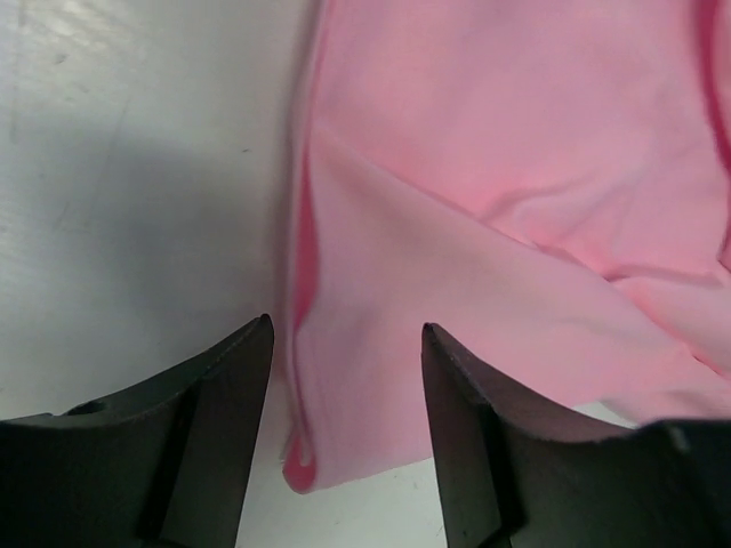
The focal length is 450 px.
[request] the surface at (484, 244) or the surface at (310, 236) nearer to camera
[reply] surface at (310, 236)
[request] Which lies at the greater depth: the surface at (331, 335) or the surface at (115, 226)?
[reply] surface at (331, 335)
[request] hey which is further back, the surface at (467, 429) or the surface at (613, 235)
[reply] surface at (613, 235)
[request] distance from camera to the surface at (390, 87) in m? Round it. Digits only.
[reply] 0.17
